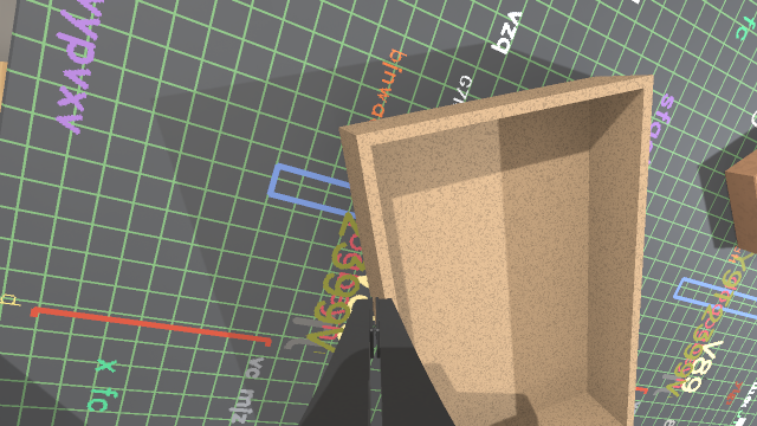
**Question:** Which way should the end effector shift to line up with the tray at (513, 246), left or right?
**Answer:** right

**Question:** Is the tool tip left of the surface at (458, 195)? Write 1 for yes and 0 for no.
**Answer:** 1

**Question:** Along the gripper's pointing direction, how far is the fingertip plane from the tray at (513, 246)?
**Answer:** approximately 14.0 cm

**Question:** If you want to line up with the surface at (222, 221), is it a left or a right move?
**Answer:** left

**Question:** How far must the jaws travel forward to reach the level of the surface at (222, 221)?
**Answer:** approximately 10.1 cm

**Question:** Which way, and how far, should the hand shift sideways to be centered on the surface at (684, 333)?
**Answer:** 25.8 cm right

